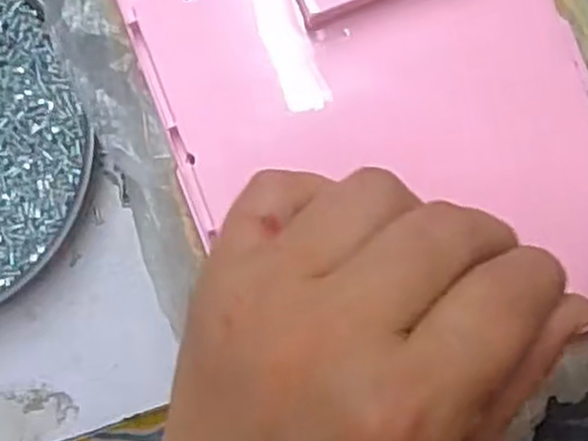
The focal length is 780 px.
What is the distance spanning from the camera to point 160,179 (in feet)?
0.860

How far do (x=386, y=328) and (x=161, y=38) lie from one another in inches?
4.74

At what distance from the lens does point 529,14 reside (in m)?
0.240

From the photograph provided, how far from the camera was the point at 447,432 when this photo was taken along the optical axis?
167 millimetres

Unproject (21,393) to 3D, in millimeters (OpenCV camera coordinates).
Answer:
(-105, 67, 299)

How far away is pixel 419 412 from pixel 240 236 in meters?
0.063

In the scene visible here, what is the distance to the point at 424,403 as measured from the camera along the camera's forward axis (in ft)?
0.542

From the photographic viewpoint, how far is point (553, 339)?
0.204 m

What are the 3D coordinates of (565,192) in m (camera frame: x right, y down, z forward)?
(0.081, -0.009, 0.241)

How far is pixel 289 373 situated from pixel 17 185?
6.42 inches

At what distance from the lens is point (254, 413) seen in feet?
0.584

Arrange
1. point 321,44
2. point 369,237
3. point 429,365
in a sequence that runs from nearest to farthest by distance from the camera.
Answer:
point 429,365, point 369,237, point 321,44

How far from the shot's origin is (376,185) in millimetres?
200

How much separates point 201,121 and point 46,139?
7.7cm

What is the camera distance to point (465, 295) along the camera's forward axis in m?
0.181

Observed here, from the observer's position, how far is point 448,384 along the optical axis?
0.552ft

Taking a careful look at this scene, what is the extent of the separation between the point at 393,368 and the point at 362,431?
15 millimetres

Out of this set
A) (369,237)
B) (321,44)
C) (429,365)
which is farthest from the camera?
(321,44)

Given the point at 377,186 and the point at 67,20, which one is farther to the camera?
the point at 67,20

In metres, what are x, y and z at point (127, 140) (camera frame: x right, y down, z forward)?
(-0.057, -0.027, 0.264)

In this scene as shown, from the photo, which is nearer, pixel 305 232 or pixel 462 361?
pixel 462 361

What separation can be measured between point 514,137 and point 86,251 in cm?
16.1

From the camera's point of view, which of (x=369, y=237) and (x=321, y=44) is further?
(x=321, y=44)
